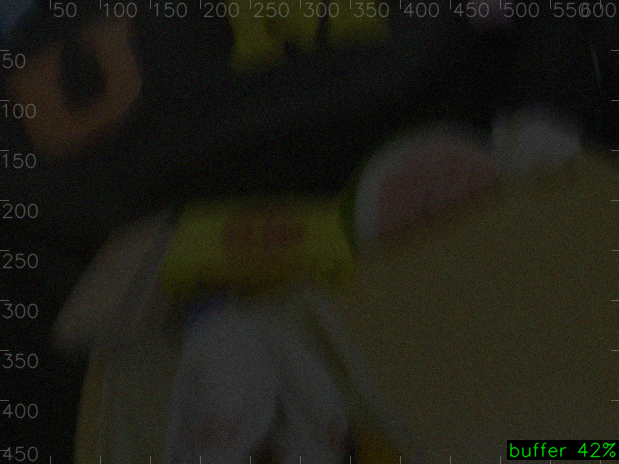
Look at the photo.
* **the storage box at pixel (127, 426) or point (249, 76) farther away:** Point (249, 76)
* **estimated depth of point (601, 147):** 854 millimeters
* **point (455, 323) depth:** 352 millimeters
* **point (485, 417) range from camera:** 232 millimeters
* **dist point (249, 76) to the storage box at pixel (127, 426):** 683 millimeters
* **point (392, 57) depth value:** 665 millimeters
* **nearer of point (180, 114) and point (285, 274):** Point (285, 274)
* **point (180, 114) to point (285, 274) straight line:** 452 millimeters
